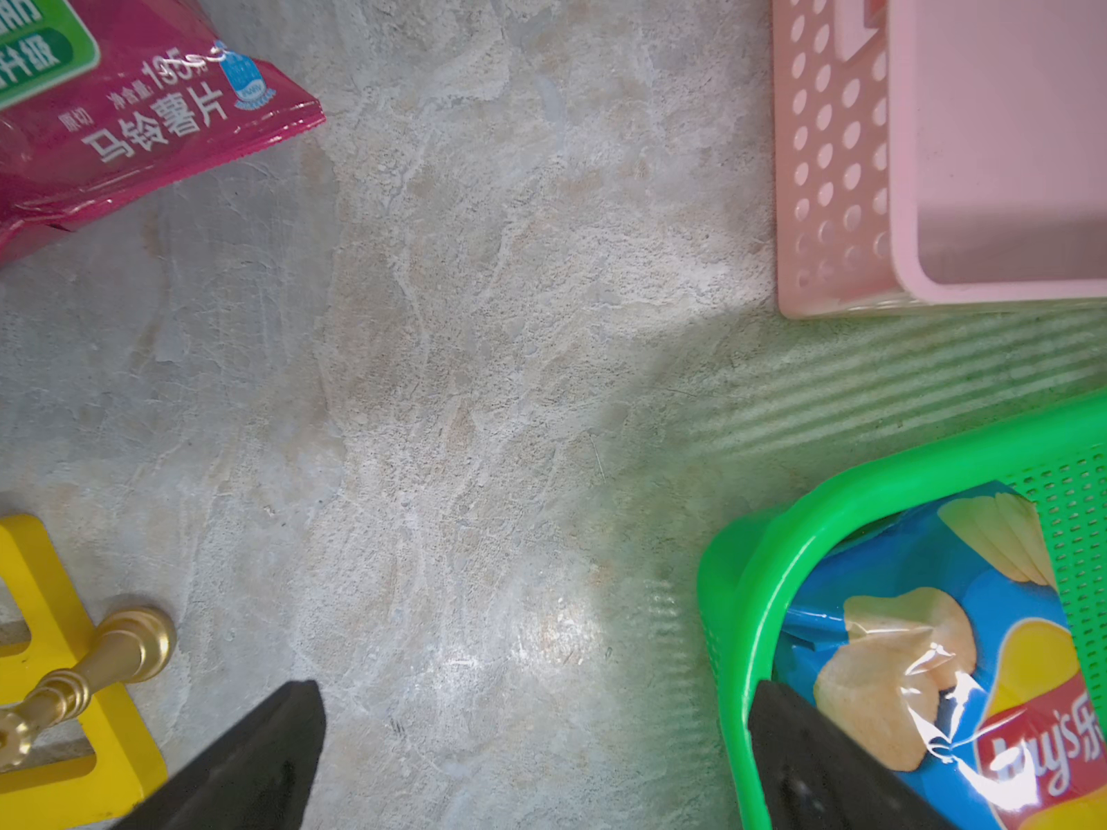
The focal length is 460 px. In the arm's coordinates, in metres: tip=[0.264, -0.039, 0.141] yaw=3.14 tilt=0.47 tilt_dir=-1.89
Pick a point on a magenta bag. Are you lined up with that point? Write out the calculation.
Magenta bag: at (65, 105)
Going straight down, the gripper lands at: (498, 535)
Offset right in the image ≈ -0.136 m
Offset up in the image ≈ 0.145 m
Image right, in the arm's axes = (cos(yaw), sin(yaw)) = (cos(3.14), sin(3.14)) = (-1.000, 0.002)
Image up, in the arm's axes = (-sin(yaw), cos(yaw)) = (-0.002, -1.000)
Move = offset right · image right + offset up · image up = -0.136 · (-1.000, 0.002) + 0.145 · (-0.002, -1.000) = (0.136, -0.145) m
New position = tip + move = (0.264, -0.039) + (0.136, -0.145) = (0.400, -0.184) m
Length of the move = √(0.136² + (-0.145)²) = 0.199 m
Lined up (within 0.02 m)? 0.199 ≥ 0.02, so no
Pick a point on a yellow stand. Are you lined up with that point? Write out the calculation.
Yellow stand: at (60, 799)
Going straight down, the gripper lands at: (498, 535)
Offset right in the image ≈ -0.182 m
Offset up in the image ≈ -0.093 m
Image right, in the arm's axes = (cos(yaw), sin(yaw)) = (cos(3.14), sin(3.14)) = (-1.000, 0.002)
Image up, in the arm's axes = (-sin(yaw), cos(yaw)) = (-0.002, -1.000)
Move = offset right · image right + offset up · image up = -0.182 · (-1.000, 0.002) + (-0.093) · (-0.002, -1.000) = (0.182, 0.093) m
New position = tip + move = (0.264, -0.039) + (0.182, 0.093) = (0.446, 0.054) m
Length of the move = √(0.182² + 0.093²) = 0.204 m
Lined up (within 0.02 m)? 0.204 ≥ 0.02, so no
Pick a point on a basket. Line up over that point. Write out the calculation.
Basket: at (996, 151)
Going straight down, the gripper lands at: (498, 535)
Offset right in the image ≈ 0.263 m
Offset up in the image ≈ 0.184 m
Image right, in the arm's axes = (cos(yaw), sin(yaw)) = (cos(3.14), sin(3.14)) = (-1.000, 0.002)
Image up, in the arm's axes = (-sin(yaw), cos(yaw)) = (-0.002, -1.000)
Move = offset right · image right + offset up · image up = 0.263 · (-1.000, 0.002) + 0.184 · (-0.002, -1.000) = (-0.263, -0.183) m
New position = tip + move = (0.264, -0.039) + (-0.263, -0.183) = (0.001, -0.222) m
Length of the move = √((-0.263)² + (-0.183)²) = 0.320 m
Lined up before the move (within 0.02 m)? 0.320 ≥ 0.02, so no
